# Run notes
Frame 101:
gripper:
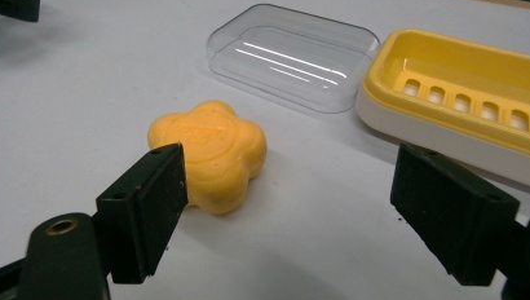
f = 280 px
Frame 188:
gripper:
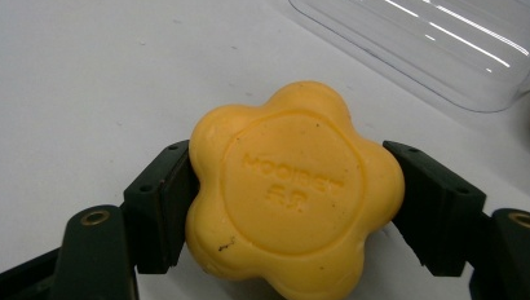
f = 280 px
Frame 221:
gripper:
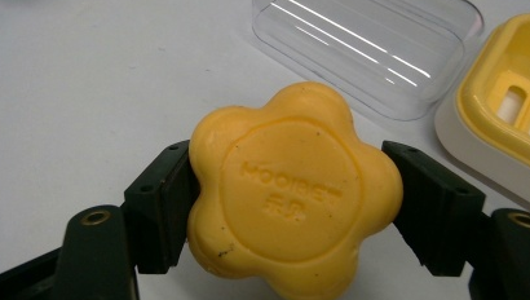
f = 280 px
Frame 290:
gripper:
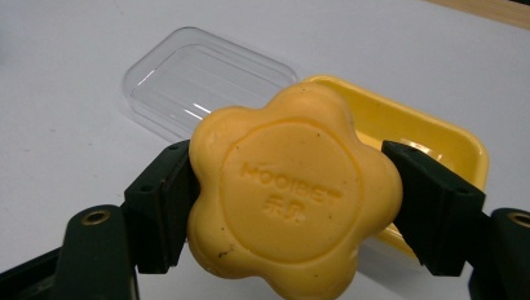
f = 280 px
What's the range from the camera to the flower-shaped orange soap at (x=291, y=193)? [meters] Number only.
0.070
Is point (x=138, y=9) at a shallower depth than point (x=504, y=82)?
No.
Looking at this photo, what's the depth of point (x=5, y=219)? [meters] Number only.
0.187
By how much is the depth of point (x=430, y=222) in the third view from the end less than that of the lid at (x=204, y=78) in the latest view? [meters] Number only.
0.180
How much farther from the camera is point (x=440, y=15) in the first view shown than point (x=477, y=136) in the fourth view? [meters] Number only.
0.085
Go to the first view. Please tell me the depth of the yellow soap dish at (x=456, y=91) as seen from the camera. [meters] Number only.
0.204
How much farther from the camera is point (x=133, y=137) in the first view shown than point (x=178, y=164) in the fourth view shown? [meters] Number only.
0.109
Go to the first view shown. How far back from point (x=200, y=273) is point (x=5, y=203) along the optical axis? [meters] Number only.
0.023
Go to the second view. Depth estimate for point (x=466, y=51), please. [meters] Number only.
0.141
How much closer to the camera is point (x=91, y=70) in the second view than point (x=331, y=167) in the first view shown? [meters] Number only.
0.036
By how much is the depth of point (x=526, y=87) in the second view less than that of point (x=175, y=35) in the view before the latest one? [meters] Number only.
0.056
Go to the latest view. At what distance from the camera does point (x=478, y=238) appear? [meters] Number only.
0.067
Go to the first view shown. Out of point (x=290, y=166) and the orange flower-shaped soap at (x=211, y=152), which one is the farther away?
point (x=290, y=166)
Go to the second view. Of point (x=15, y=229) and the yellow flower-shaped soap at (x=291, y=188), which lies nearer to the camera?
yellow flower-shaped soap at (x=291, y=188)
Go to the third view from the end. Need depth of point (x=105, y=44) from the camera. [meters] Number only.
0.142
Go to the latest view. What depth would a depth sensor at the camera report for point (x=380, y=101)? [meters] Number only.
0.192
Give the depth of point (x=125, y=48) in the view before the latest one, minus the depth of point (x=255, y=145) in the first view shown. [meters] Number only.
0.038
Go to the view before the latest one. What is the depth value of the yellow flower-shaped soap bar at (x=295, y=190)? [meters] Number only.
0.069
